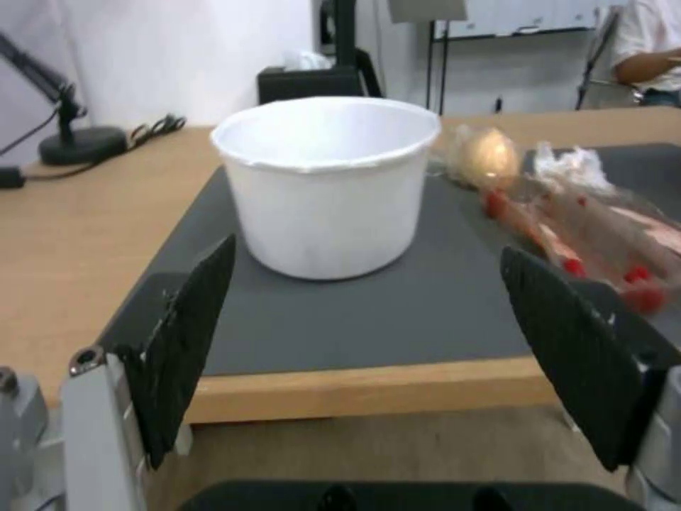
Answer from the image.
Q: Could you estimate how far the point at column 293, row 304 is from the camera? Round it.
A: roughly 30 centimeters
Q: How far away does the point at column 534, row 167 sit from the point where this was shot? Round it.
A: roughly 51 centimeters
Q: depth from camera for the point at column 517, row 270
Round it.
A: roughly 11 centimeters
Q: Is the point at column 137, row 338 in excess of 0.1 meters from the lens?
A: nope
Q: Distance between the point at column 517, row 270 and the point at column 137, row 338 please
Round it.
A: roughly 11 centimeters
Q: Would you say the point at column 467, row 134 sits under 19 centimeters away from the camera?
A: nope
